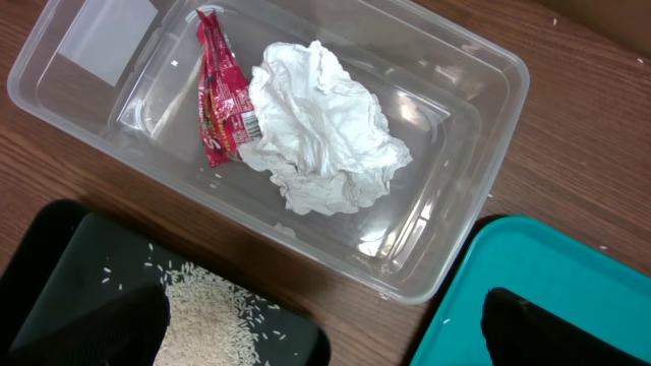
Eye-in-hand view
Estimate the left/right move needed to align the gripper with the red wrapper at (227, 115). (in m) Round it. 0.09 metres left.
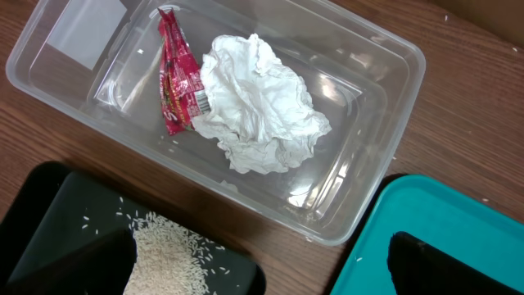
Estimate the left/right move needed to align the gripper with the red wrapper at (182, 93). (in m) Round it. 0.09 metres left.
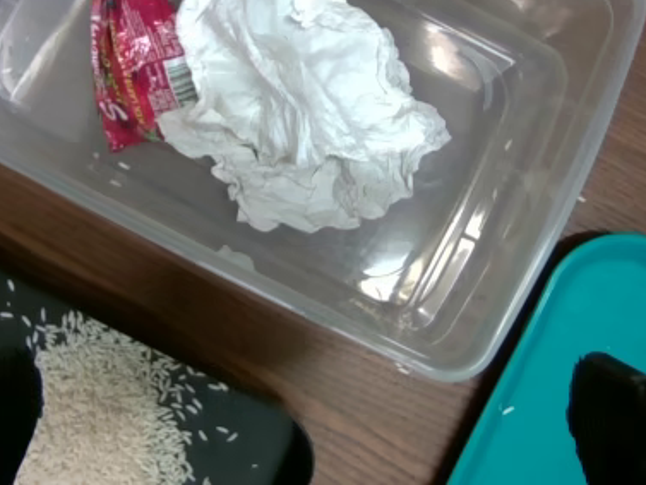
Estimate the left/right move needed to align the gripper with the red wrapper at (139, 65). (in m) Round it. 0.09 metres left.
